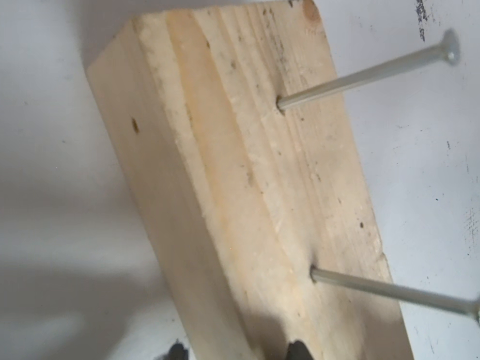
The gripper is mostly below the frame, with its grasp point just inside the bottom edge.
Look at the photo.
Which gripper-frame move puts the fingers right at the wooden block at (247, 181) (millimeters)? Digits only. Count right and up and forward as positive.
4, 43, 21

